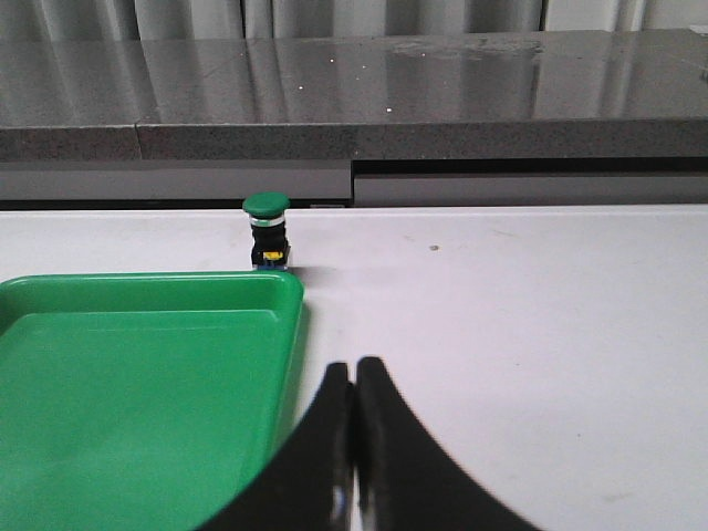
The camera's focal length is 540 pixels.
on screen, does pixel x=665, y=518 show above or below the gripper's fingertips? below
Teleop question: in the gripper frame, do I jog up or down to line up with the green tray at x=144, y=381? down
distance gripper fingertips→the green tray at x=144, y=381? 0.300 metres
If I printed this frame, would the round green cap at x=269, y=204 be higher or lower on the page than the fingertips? higher
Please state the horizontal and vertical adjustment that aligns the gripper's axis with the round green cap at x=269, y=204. 0.071 metres left and 0.047 metres down
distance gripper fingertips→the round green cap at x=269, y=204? 0.339 metres
